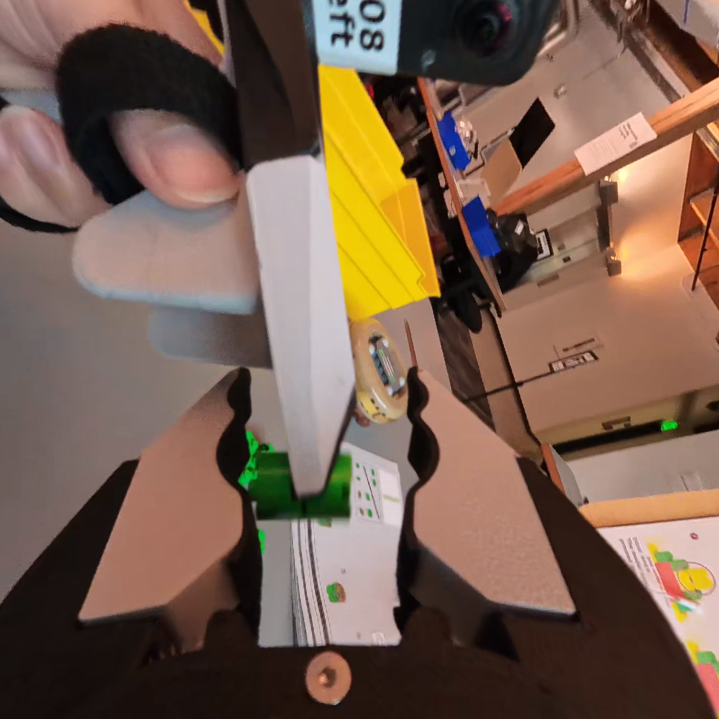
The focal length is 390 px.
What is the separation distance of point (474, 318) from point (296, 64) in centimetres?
318.6

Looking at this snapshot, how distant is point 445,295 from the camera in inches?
99.97

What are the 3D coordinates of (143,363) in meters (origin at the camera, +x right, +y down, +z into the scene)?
(-0.117, 0.003, 0.206)

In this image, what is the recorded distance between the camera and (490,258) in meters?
2.74

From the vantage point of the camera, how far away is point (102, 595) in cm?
5.7

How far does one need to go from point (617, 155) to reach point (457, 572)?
387.6 centimetres

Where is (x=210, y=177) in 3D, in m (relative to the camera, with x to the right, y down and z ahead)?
(-0.032, -0.038, 0.086)

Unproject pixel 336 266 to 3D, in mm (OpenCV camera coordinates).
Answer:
(-5, -18, 82)

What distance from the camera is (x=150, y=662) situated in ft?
0.16

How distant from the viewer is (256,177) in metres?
0.08

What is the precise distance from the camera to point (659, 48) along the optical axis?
5.29 meters

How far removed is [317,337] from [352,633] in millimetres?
252

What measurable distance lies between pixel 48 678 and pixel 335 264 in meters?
0.08

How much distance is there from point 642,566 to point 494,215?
2.15 m

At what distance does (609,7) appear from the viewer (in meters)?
5.57

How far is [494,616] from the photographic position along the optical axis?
59 millimetres

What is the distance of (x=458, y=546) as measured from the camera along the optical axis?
69 millimetres

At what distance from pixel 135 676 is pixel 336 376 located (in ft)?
0.19
